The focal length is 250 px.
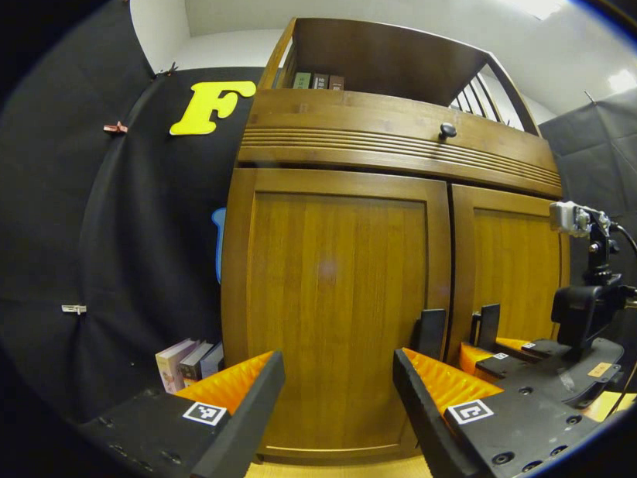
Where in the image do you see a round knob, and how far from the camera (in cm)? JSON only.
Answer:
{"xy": [447, 130], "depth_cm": 28.9}

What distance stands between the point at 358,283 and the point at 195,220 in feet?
2.03

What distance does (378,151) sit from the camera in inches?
11.86

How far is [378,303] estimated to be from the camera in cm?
28.0

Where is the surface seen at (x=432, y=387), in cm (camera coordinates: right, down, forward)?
(5.3, 8.2, 9.0)

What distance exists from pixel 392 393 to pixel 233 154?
82.6 centimetres

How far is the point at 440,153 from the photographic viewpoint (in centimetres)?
30.3

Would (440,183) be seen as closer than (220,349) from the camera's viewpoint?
Yes

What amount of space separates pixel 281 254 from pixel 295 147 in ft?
0.51

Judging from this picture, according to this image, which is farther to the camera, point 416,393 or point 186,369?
point 186,369

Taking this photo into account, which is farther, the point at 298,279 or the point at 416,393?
the point at 298,279

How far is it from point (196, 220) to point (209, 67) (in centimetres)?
93.1

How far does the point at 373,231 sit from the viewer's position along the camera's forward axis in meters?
0.29

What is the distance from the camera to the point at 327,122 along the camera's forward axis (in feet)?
1.01

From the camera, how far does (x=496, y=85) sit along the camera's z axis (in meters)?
1.22

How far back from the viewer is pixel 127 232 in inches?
25.83

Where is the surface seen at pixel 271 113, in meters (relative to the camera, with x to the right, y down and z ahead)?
(-0.071, -0.204, 0.311)

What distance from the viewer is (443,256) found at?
28.2 centimetres
